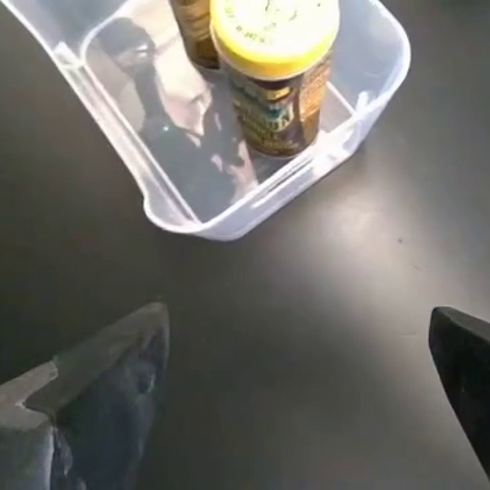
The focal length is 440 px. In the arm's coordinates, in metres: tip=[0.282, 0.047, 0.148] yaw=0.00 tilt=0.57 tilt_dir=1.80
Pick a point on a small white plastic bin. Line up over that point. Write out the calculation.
Small white plastic bin: at (217, 188)
Spot straight below the gripper: (316, 329)
Error right in the image ≈ -0.059 m
Error up in the image ≈ 0.086 m
Image right, in the arm's axes = (cos(yaw), sin(yaw)) = (cos(0.00), sin(0.00)) = (1.000, 0.000)
Image up, in the arm's axes = (-sin(yaw), cos(yaw)) = (0.000, 1.000)
Move = error right * image right + error up * image up = -0.059 * (1.000, 0.000) + 0.086 * (0.000, 1.000) = (-0.059, 0.086) m
Target = tip + move = (0.282, 0.047) + (-0.059, 0.086) = (0.223, 0.133) m
Length of the move = sqrt((-0.059)^2 + 0.086^2) = 0.104 m
Lined up already (within 0.02 m)? 0.104 >= 0.02, so no
